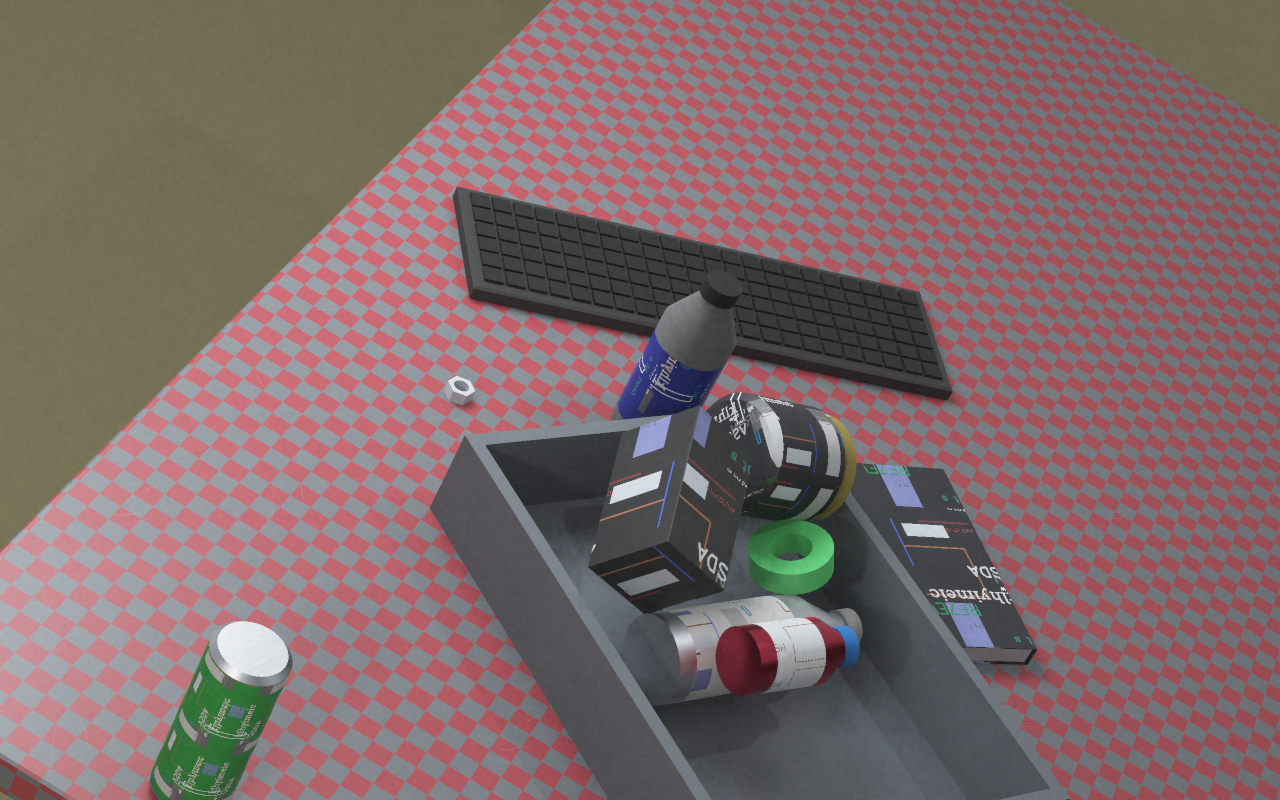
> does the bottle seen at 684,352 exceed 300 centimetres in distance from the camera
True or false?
false
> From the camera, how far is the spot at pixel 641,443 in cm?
217 centimetres
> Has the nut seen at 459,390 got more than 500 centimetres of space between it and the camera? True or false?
false
